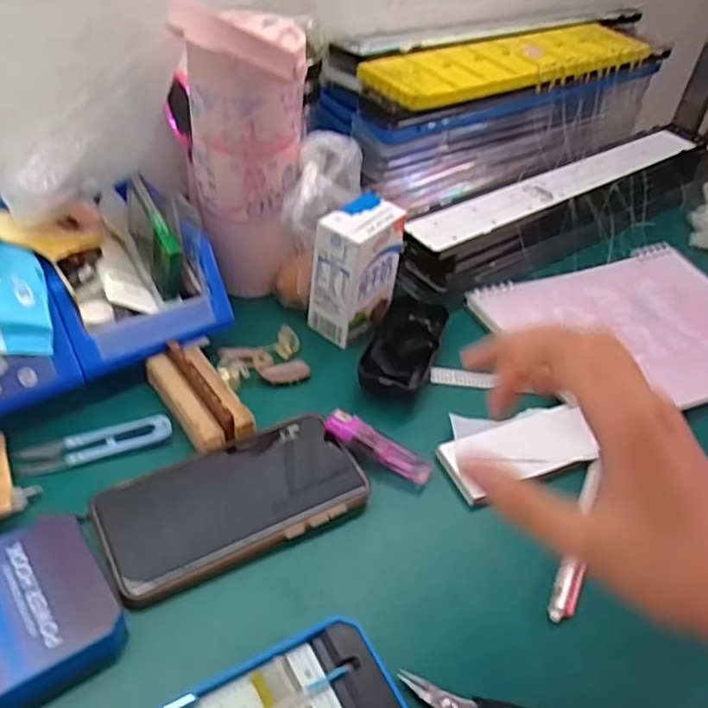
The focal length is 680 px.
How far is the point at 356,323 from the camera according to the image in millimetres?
578

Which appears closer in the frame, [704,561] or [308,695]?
[704,561]

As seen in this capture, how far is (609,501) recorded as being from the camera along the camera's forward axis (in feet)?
0.88

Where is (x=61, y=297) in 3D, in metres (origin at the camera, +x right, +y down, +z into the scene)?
(-0.203, -0.039, 0.470)

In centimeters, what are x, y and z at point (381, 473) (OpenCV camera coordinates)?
(1.9, 8.3, 46.8)

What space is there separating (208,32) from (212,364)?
0.23 metres

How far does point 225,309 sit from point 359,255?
4.51 inches

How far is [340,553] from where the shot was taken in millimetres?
429

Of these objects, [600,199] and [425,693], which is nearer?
[425,693]

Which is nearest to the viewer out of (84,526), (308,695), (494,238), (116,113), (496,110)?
(308,695)

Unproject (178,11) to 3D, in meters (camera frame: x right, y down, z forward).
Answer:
(-0.117, -0.228, 0.452)

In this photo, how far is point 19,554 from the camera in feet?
1.25

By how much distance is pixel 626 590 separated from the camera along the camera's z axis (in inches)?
10.46

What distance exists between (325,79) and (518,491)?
0.54 metres

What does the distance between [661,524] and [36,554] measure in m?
0.33

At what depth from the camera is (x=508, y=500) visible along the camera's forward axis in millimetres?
285

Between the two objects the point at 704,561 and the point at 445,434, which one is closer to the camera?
the point at 704,561

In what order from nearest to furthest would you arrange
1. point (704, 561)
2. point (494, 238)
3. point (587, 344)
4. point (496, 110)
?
point (704, 561) < point (587, 344) < point (494, 238) < point (496, 110)

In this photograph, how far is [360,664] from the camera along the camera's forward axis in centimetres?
36.4

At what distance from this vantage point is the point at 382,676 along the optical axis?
0.36 meters

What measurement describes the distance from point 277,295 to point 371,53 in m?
0.26

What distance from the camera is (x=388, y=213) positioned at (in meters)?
0.53

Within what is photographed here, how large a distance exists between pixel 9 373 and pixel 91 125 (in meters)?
0.17
